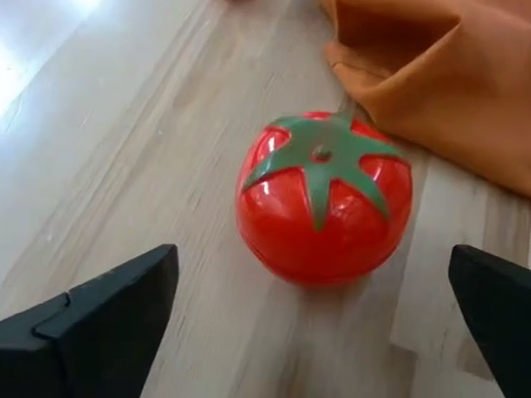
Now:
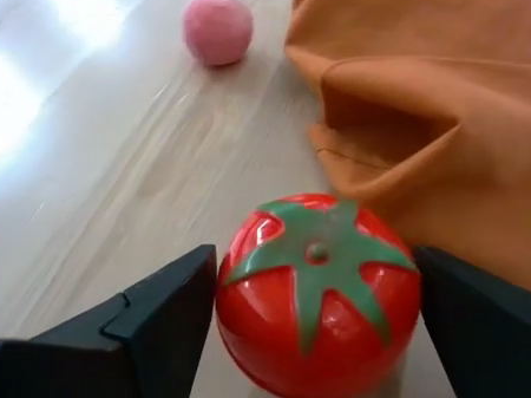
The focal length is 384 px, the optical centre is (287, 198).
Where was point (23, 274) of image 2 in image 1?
[80, 169]
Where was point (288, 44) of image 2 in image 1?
out of view
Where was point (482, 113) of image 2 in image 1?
[480, 17]
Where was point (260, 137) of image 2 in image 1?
[279, 56]
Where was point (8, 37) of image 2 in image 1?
out of view
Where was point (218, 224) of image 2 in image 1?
[247, 128]
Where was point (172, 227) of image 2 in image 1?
[207, 130]
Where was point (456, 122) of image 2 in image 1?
[457, 21]
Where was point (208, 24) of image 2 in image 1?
out of view
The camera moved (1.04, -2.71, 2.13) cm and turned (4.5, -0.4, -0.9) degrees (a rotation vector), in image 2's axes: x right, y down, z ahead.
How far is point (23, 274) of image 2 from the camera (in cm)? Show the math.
Match in image 1: (80, 169)
Lens distortion: small
With the camera's turn undone = (80, 169) rotated by (-4.5, 0.4, 0.9) degrees = (84, 196)
Parallax in y = 196 - 274 = -78 px
Pixels from centre = 196 - 198 = -2 px
Depth = (focal length * move down - pixels from centre * move ahead) / parallax = (384 * (-2.71) - (-2) * 2.13) / (-78) = (-1040.64 - (-4.26)) / (-78) = -1036.38 / (-78) = 13.3 cm
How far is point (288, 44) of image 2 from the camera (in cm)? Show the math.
Match in image 1: out of view, so can't triangulate
Estimated depth ≈ 17.9 cm
